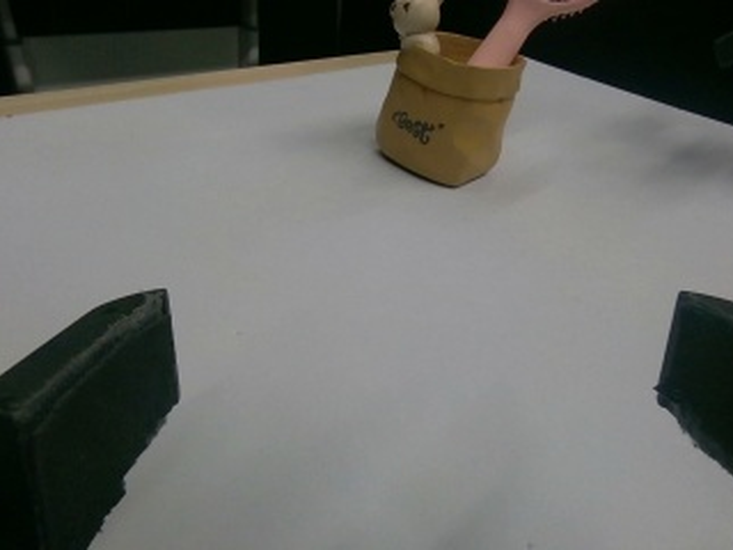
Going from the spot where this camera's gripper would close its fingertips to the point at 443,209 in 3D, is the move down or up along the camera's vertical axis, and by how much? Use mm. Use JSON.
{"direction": "up", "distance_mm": 47}

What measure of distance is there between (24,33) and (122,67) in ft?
0.936

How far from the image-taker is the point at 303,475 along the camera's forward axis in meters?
0.153

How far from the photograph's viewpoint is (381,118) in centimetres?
33.6

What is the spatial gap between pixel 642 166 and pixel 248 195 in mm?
329

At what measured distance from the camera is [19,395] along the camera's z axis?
56mm

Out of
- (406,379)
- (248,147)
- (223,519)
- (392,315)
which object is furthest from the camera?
(248,147)

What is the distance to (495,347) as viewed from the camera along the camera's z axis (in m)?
0.211

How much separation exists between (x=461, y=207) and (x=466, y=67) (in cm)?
8.0

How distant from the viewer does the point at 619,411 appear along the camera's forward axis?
0.192 meters

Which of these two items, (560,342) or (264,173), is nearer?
(560,342)

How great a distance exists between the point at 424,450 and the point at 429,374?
0.034 metres

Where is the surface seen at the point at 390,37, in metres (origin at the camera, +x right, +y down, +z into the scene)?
(0.080, -0.779, 1.629)

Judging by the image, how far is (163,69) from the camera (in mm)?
1703

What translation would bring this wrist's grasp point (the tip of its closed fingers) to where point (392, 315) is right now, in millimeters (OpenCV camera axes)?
(1, 10, 106)

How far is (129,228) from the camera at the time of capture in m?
0.244

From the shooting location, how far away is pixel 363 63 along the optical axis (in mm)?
602

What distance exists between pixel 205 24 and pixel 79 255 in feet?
5.810

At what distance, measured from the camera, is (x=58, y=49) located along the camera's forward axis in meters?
1.446

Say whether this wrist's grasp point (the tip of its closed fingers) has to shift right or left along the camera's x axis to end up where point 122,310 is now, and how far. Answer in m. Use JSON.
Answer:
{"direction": "left", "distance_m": 0.048}

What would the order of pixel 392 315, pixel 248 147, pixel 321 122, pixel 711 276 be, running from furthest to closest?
pixel 321 122, pixel 248 147, pixel 711 276, pixel 392 315

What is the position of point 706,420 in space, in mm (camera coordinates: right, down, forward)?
(55, 23, 78)

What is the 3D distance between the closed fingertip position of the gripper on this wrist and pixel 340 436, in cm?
7.3

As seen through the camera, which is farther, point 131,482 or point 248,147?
point 248,147

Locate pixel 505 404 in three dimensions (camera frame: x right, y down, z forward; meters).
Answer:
(0.052, 0.049, 0.187)

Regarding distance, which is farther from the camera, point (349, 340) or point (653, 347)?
point (653, 347)

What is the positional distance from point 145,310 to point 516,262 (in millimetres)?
224
